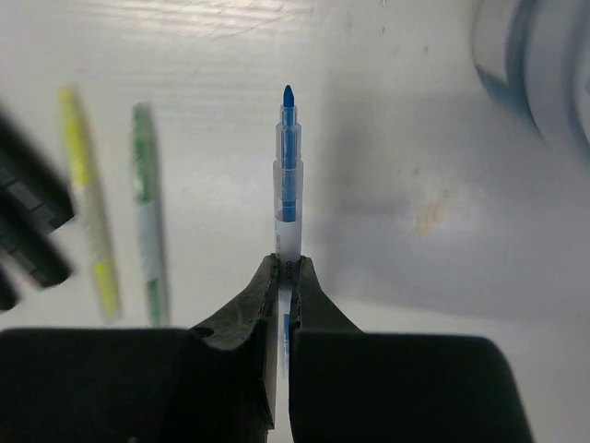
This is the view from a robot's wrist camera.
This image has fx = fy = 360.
Give the depth of point column 497, row 331 relative to the camera.
=> 0.189 m
Check: point column 451, row 411 nearer than 0.07 m to camera?
=> yes
Measure how far point column 497, row 331 and point column 544, row 175 are from each other.
=> 0.088 m
From this vantage point, how far off is point column 236, row 229?
=> 0.184 m
From the camera's viewpoint, is point column 368, row 21 closer in than point column 216, row 137?
=> yes
Find which of point column 553, row 92 and point column 544, row 175 lies farther from the camera.
=> point column 544, row 175
